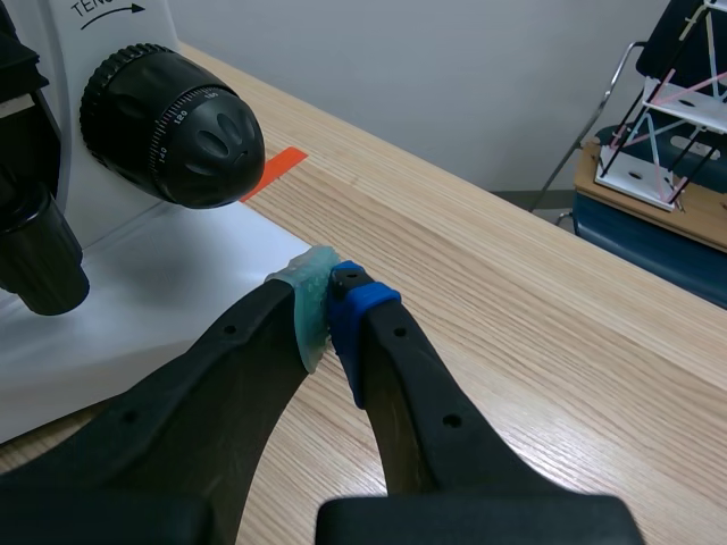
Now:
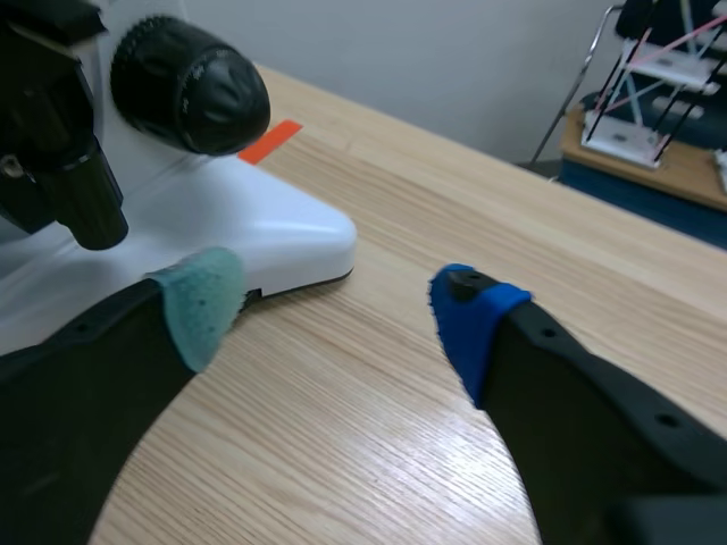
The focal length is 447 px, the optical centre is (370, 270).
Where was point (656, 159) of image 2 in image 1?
[672, 200]
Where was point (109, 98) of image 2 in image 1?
[78, 134]
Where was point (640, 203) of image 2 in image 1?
[652, 245]
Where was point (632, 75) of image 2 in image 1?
[651, 113]
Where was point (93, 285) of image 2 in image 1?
[47, 345]
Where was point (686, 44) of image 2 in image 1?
[711, 87]
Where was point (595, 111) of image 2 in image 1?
[611, 147]
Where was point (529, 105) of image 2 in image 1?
[544, 134]
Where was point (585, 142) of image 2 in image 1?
[599, 177]
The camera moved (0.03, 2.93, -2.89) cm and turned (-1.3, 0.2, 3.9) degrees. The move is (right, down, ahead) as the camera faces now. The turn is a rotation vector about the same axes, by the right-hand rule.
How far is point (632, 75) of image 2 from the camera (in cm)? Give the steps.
Same point in image 1: (651, 113)
Lens distortion: small
With the camera's turn undone = (651, 113) rotated by (1.3, -0.2, -3.9) degrees = (640, 83)
Parallax in x = 640 - 632 = 8 px, too small to triangulate
Depth by eye ~ 93.0 cm
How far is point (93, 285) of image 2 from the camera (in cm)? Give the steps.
Same point in image 1: (47, 345)
Lens distortion: small
With the camera's turn undone = (47, 345) rotated by (1.3, -0.2, -3.9) degrees = (51, 357)
Parallax in y = 357 - 285 = 72 px
Pixels from centre = 357 - 270 = 87 px
Depth = (focal length * move down - pixels from centre * move ahead) / parallax = (447 * 2.93 - 87 * (-2.89)) / 72 = (1309.71 - (-251.43)) / 72 = 1561.14 / 72 = 21.7 cm
